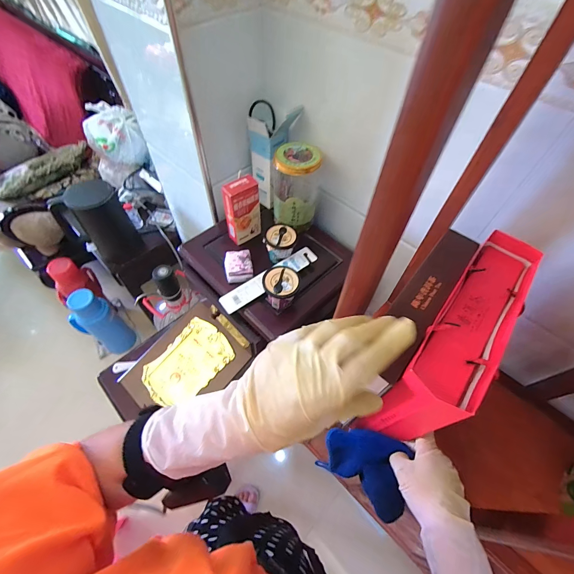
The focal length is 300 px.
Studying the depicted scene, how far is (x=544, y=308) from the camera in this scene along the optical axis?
0.499 m

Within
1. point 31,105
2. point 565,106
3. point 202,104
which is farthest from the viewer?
point 31,105

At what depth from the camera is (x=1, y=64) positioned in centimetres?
146.0

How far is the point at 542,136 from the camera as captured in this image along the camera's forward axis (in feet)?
1.230

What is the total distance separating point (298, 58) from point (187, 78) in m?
0.212

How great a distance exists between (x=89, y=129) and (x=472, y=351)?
1.356m

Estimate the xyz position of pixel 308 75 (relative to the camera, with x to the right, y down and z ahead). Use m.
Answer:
(0.040, -0.406, 0.565)

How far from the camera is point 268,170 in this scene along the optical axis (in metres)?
0.692

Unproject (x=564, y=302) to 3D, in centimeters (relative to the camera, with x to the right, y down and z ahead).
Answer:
(44.4, 2.5, 47.3)

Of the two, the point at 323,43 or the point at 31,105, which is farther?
the point at 31,105

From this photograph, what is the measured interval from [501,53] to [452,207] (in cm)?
18.1

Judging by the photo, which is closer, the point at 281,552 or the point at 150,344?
the point at 281,552

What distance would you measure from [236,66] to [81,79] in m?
0.928

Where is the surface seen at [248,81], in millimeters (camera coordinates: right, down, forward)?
(-80, -430, 618)

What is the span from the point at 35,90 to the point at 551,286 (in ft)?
7.029

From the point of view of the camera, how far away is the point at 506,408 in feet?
1.831

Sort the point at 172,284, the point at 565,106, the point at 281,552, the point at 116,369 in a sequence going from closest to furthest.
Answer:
the point at 565,106 → the point at 281,552 → the point at 116,369 → the point at 172,284

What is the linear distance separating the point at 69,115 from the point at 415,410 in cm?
182.1

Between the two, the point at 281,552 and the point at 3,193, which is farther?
the point at 3,193

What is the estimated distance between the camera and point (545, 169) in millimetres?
393

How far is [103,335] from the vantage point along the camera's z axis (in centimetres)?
126.1

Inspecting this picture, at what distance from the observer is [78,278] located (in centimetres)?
119.2

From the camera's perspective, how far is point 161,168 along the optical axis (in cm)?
93.7
